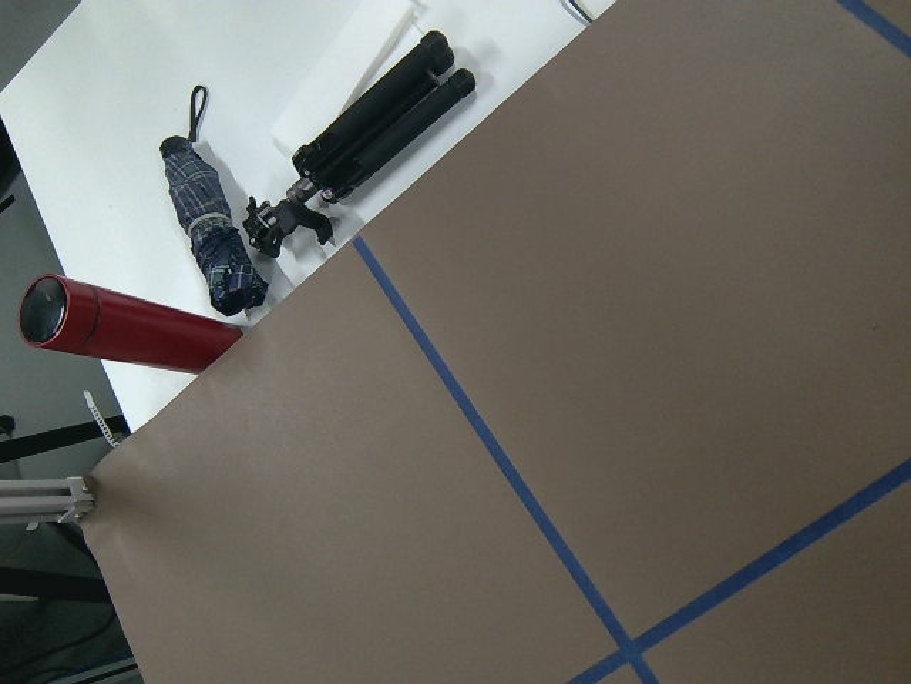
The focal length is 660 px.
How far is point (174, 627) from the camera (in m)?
0.610
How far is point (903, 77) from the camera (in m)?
0.450
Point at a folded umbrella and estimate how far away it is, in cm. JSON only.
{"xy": [219, 235], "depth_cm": 73.6}
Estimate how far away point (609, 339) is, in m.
0.499
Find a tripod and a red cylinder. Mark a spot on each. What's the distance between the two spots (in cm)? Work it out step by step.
Tripod: at (370, 136), depth ≈ 69.1 cm
Red cylinder: at (121, 328), depth ≈ 60.4 cm
Difference in the image plane ≈ 29.6 cm
Depth difference = 69.1 - 60.4 = 8.7 cm
Distance = √(difference in the image plane² + depth difference²) = √(29.6² + 8.7²) = 30.9 cm
